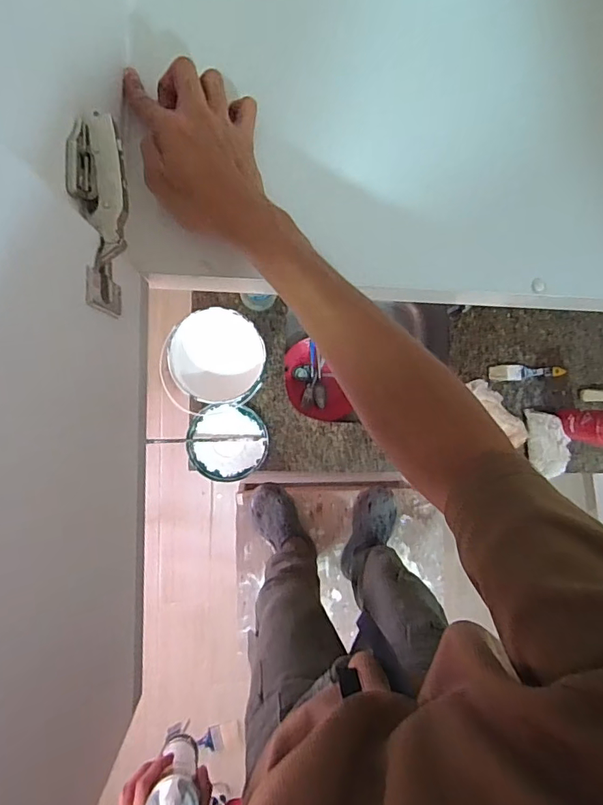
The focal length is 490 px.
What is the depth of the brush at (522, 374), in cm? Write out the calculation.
Edges: (487, 373), (567, 373)
Actual size parallel to the image plane ≈ 18.9 cm
Size in pixels = 567 - 487 = 80 px
Depth = focal length * actual size / size in pixels = 490 * 18.9 / 80 = 115.8 cm
